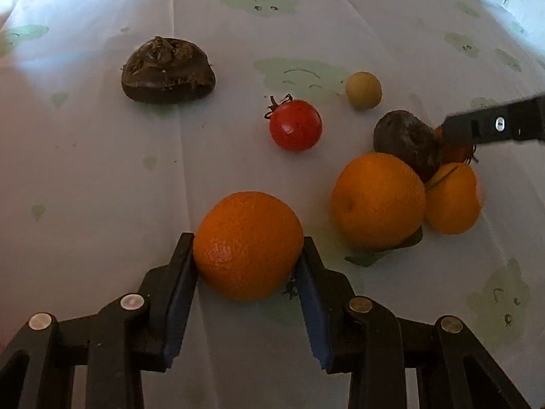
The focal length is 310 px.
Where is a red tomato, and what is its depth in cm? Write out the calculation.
Pixel: (296, 126)
Opposite edges: (269, 125), (322, 125)
Span in the image = 322 - 269 = 53 px
Physical span: about 2.6 cm
Distance = focal length * physical span / span in the image = 310 * 2.6 / 53 = 15.2 cm
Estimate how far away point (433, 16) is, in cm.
30.2
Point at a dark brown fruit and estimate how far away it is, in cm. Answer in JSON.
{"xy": [166, 69], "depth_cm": 15.1}
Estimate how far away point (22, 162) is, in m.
0.133
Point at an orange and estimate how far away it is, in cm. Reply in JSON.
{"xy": [248, 241], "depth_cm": 9.5}
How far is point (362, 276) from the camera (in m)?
0.125
